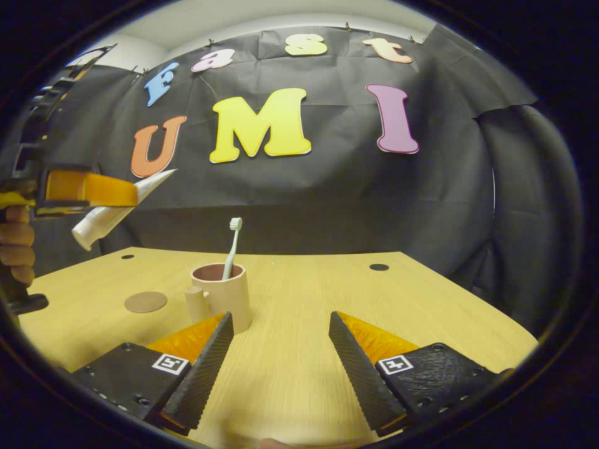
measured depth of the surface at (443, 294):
31.1 cm
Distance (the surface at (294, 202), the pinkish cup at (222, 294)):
44.3 cm
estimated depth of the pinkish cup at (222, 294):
22.1 cm
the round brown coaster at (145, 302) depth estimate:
28.0 cm
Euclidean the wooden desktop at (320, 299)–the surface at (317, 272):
14.4 cm
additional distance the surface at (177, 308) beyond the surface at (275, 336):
4.1 cm
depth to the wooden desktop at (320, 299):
35.4 cm
